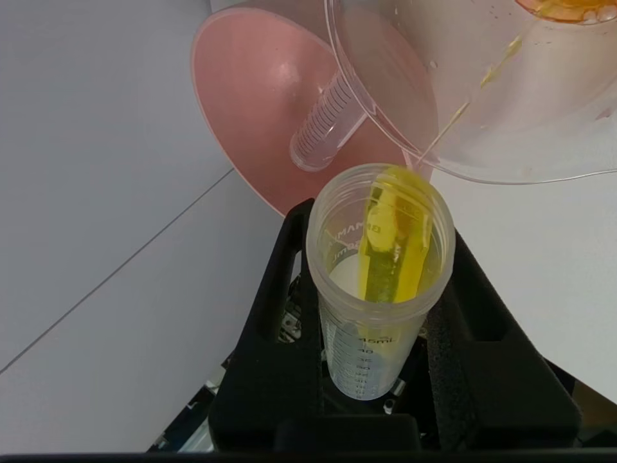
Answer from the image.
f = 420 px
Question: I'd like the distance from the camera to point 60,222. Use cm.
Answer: Its depth is about 30.6 cm.

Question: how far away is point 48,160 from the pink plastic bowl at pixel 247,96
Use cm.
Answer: ~13.3 cm

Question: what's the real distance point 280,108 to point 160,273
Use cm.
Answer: Estimated: 24.2 cm.

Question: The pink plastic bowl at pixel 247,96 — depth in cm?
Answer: Roughly 27.0 cm.

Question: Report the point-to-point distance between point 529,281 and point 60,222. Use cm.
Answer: Approximately 34.5 cm.

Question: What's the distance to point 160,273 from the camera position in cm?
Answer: 43.9 cm from the camera.

